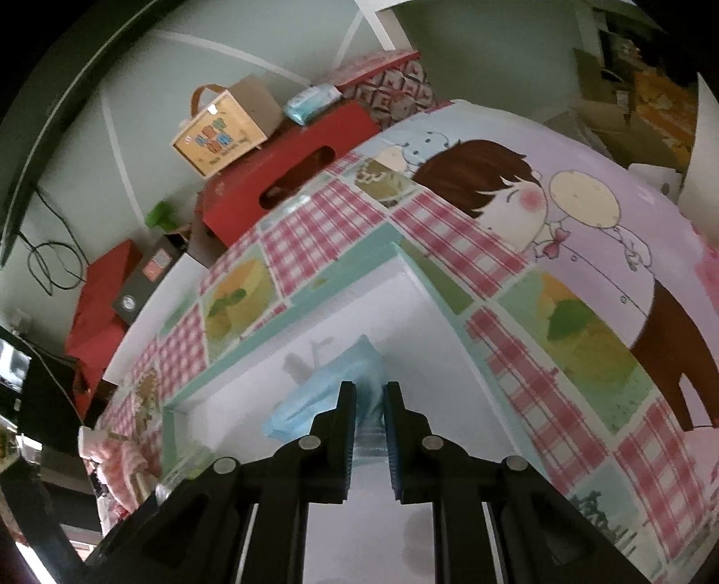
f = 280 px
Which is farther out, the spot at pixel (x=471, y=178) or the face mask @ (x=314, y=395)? the spot at pixel (x=471, y=178)
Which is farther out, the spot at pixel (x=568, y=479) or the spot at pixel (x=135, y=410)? the spot at pixel (x=135, y=410)
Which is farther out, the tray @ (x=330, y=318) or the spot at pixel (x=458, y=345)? the tray @ (x=330, y=318)
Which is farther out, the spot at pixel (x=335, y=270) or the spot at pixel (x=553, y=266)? the spot at pixel (x=335, y=270)
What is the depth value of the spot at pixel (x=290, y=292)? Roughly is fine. 256 millimetres
